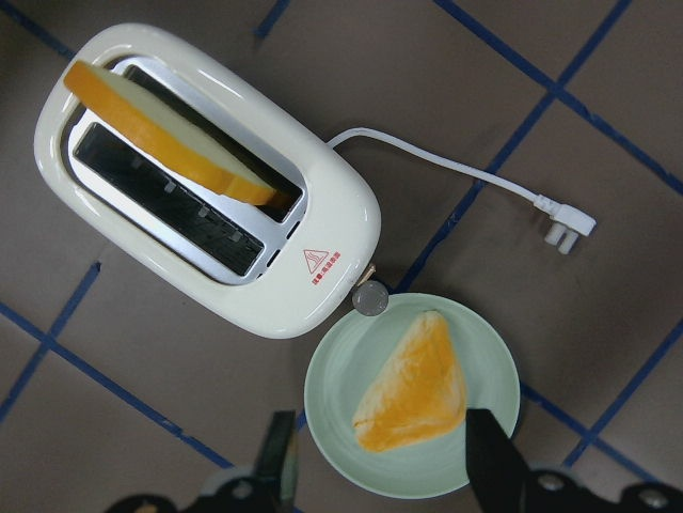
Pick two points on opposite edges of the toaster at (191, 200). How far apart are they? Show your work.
Real size ≈ 13.0 cm
Edge pixels: (145, 264), (267, 98)
Size in the image = √((267 - 145)² + (264 - 98)²) = 206 px
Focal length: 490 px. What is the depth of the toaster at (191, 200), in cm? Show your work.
Depth = focal length × real size / size in the image = 490 × 13.0 / 206 = 30.9 cm
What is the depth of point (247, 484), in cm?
11.0
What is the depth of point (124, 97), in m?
0.242
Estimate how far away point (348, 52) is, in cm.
44.9
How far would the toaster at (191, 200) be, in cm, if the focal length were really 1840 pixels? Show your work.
Depth = focal length × real size / size in the image = 1840 × 13.0 / 206 = 116.1 cm
